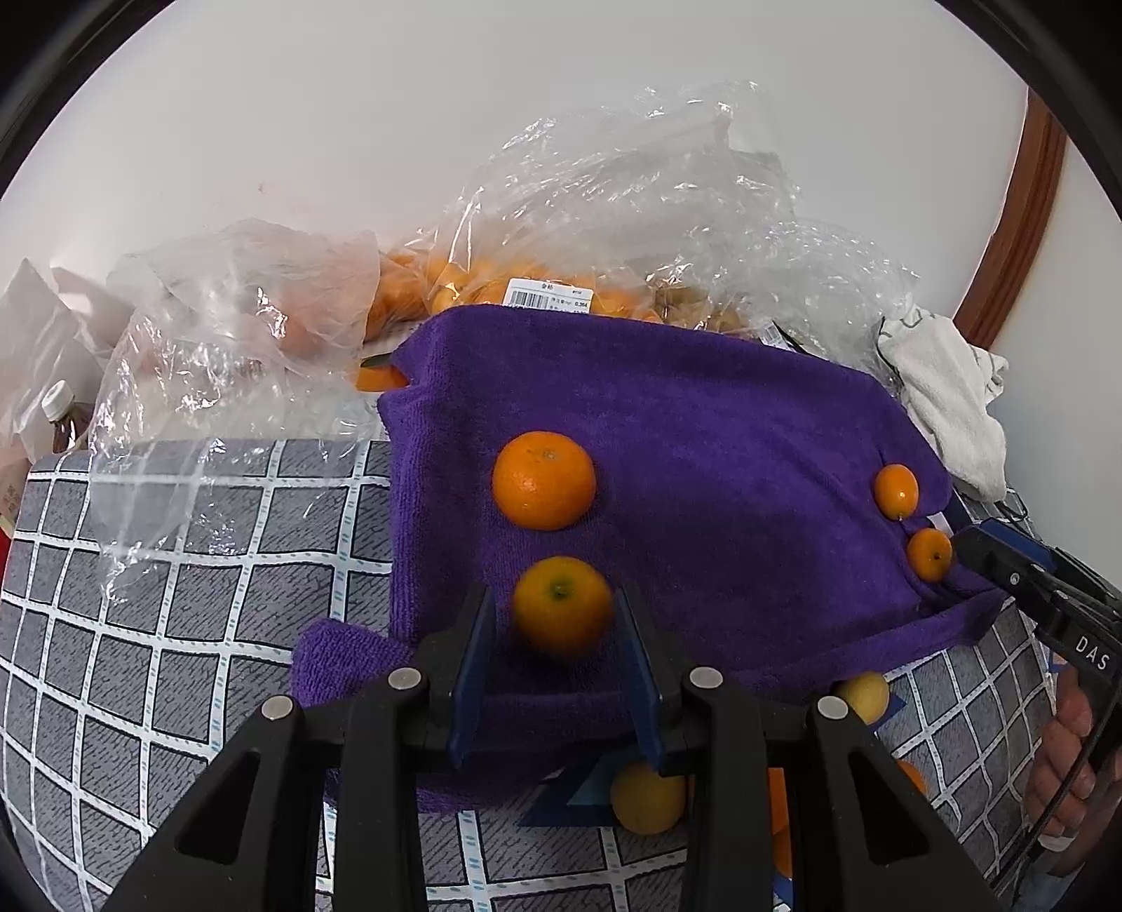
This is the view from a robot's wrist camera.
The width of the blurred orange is 3.0cm.
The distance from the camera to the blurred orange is 12.0cm.
